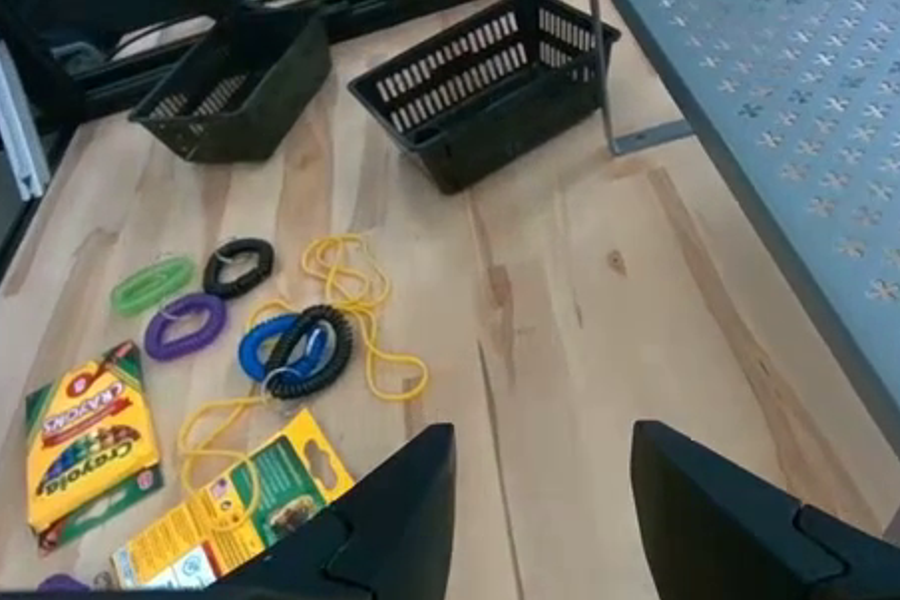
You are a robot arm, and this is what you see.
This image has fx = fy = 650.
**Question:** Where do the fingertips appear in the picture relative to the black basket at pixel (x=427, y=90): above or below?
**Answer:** below

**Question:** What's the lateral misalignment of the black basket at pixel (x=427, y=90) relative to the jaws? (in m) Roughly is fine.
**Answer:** left 0.06 meters

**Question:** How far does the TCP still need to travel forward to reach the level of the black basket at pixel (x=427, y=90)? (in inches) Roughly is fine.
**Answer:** approximately 16 inches

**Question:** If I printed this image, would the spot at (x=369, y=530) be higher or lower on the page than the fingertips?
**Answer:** lower

